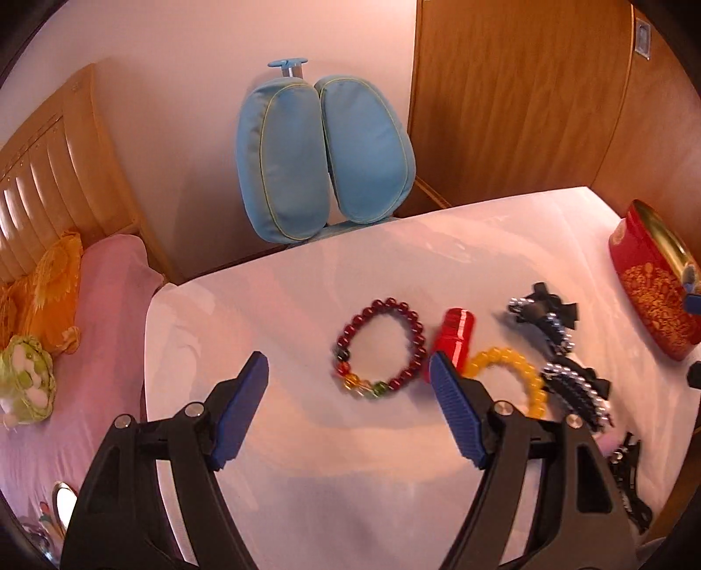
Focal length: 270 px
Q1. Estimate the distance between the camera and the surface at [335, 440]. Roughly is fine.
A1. About 15 centimetres from the camera.

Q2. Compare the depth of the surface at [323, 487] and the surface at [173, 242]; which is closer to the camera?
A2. Closer: the surface at [323, 487]

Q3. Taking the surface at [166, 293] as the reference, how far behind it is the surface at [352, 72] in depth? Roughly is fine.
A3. That's about 46 centimetres.

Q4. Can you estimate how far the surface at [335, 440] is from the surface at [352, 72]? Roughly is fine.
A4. I'd say 96 centimetres.

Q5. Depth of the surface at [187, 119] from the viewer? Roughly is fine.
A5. Close to 59 centimetres.

